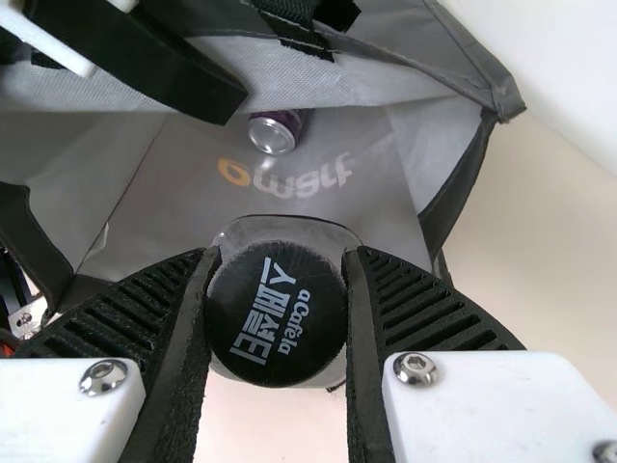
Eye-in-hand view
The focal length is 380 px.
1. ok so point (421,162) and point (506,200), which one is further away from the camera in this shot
point (506,200)
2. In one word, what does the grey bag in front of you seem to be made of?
Fabric
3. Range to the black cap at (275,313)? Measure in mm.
approx. 95 mm
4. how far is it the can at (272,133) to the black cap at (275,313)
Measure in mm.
approx. 331 mm
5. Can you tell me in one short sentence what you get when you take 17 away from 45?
Taking 17 away from 45 leaves 28.
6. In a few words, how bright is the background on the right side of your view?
Very bright, nearly washed out
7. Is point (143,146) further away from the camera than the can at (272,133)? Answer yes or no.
no
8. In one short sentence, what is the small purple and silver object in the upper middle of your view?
It is a drink can.
